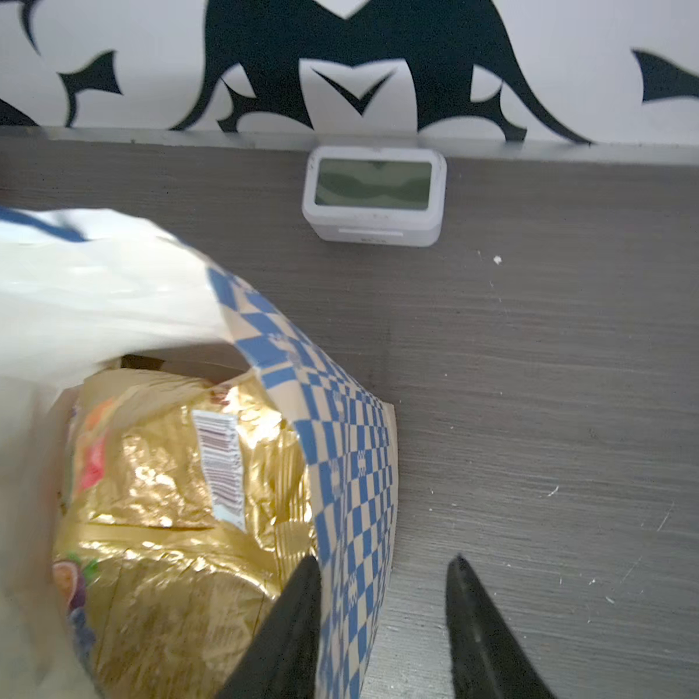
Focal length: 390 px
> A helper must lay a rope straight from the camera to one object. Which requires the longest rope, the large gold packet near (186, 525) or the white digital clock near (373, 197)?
the white digital clock
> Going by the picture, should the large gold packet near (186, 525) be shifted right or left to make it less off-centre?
right
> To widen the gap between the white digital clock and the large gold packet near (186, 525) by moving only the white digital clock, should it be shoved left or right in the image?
right
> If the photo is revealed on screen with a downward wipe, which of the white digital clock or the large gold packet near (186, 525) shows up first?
the white digital clock
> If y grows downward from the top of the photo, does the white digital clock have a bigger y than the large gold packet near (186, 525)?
no
